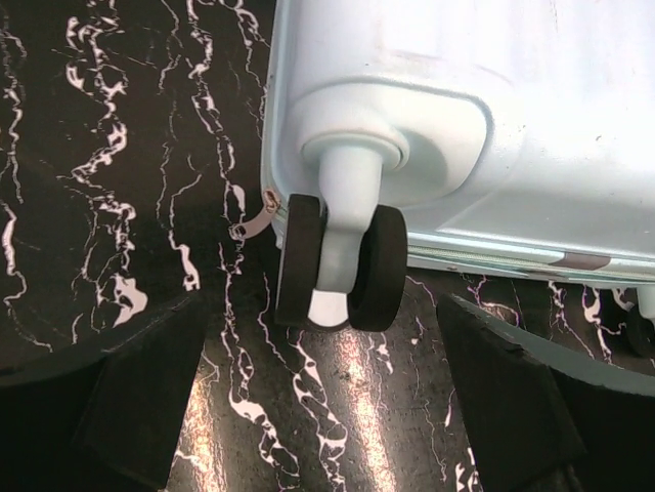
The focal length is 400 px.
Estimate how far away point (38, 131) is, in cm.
36.1
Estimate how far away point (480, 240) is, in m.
0.237
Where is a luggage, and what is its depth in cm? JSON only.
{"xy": [465, 135], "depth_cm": 14.7}
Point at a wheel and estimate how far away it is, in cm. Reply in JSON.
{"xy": [376, 296], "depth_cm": 15.8}
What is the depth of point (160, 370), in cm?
10.5
